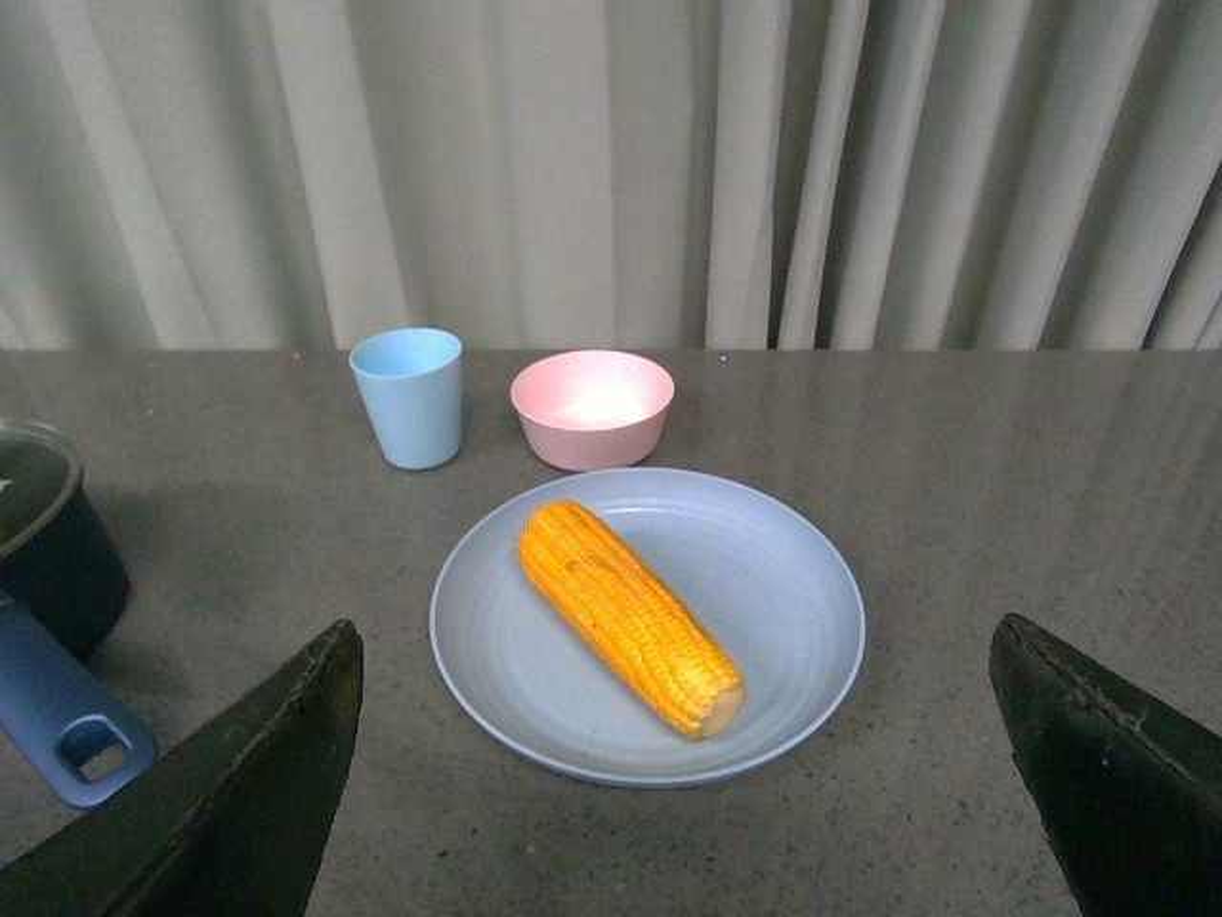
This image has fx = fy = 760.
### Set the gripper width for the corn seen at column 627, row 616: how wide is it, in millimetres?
49 millimetres

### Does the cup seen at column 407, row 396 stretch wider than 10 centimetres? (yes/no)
No

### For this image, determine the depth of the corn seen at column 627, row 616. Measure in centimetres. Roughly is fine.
37 centimetres

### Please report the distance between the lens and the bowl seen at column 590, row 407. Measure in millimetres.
602 millimetres

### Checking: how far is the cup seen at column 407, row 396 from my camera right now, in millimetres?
504 millimetres

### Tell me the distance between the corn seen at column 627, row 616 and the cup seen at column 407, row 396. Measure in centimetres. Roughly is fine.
23 centimetres

